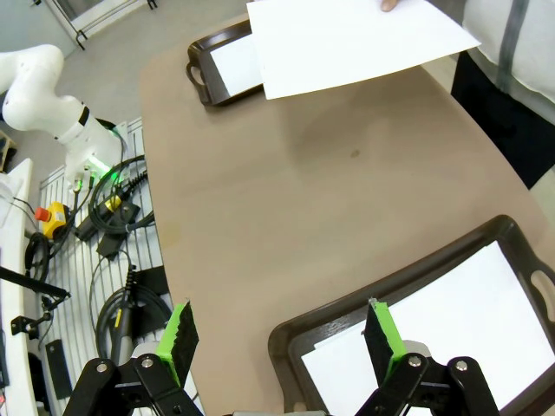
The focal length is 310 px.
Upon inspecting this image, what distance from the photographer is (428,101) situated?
0.510m

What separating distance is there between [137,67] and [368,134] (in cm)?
267.9

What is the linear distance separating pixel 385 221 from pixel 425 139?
0.172m

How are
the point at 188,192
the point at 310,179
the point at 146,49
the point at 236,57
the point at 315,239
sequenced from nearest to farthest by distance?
the point at 315,239 < the point at 310,179 < the point at 188,192 < the point at 236,57 < the point at 146,49

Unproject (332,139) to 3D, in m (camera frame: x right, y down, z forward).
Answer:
(0.088, -0.131, 0.514)

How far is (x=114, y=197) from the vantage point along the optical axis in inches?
28.49

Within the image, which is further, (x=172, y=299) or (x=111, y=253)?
(x=111, y=253)

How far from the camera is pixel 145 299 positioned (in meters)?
0.601

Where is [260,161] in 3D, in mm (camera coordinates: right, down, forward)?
(-34, -95, 526)

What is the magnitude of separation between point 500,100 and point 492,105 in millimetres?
34

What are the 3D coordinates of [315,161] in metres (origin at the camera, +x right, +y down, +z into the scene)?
(0.057, -0.091, 0.503)

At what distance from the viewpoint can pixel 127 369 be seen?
9.1 cm

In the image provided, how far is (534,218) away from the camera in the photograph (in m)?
0.379

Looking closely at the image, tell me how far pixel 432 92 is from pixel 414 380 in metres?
0.582

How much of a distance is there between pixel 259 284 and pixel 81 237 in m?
0.559

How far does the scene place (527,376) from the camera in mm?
285

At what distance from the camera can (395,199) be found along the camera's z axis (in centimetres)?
44.5

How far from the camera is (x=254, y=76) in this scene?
0.619m

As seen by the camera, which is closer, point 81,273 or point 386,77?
point 386,77

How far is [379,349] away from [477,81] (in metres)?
0.719

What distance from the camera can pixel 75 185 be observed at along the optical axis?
28.64 inches

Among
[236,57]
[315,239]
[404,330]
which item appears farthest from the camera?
[236,57]

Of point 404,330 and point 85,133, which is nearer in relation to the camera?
point 404,330
